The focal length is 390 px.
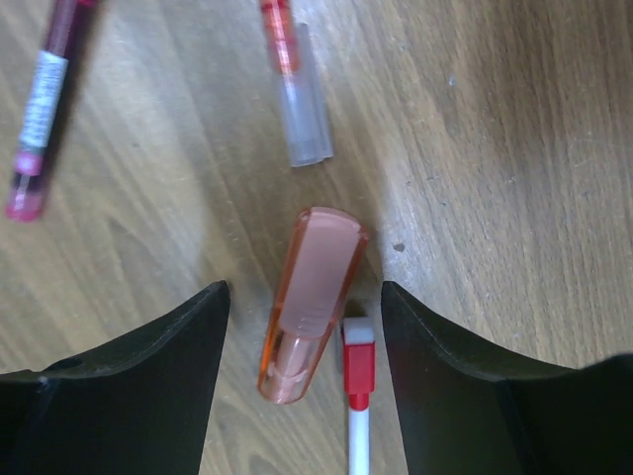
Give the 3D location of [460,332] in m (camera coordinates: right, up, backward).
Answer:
(0.034, -0.022, -0.093)

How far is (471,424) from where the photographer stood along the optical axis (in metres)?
0.064

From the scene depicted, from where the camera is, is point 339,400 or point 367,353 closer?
point 367,353

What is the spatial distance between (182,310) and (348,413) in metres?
0.103

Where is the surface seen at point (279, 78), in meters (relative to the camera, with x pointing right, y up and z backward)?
(-0.013, 0.052, -0.126)

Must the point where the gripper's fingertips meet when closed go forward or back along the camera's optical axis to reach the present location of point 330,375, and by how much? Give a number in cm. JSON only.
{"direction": "forward", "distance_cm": 2.2}

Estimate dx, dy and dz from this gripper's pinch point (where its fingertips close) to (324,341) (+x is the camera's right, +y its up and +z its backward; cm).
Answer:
(0.8, -2.1, -0.4)

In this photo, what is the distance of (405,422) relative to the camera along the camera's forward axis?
0.374 feet

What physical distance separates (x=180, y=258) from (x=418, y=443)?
0.345 ft

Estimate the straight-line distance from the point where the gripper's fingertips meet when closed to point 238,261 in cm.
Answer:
2.8

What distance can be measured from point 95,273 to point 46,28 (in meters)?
0.085

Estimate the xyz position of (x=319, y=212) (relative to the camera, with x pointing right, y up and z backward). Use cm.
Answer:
(0.0, 1.0, -13.7)

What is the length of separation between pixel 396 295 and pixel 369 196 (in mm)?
40

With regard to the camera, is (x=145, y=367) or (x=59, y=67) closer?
(x=145, y=367)

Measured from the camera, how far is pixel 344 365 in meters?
0.158

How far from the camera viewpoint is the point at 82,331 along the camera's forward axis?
0.159 metres

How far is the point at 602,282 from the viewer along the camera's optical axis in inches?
6.42

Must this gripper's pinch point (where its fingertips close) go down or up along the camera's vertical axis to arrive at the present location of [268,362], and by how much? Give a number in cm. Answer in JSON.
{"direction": "down", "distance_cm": 3.0}

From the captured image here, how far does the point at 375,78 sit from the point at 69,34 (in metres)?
0.098

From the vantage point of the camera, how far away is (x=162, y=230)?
147 millimetres

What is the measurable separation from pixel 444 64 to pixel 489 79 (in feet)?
0.056

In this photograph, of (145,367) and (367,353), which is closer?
(145,367)

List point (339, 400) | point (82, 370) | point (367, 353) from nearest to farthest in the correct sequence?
point (82, 370)
point (367, 353)
point (339, 400)

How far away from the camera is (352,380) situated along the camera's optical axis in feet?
0.520

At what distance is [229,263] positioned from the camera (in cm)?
15.2

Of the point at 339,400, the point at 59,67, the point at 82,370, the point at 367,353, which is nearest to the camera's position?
the point at 82,370

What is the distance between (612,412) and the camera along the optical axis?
0.038 m
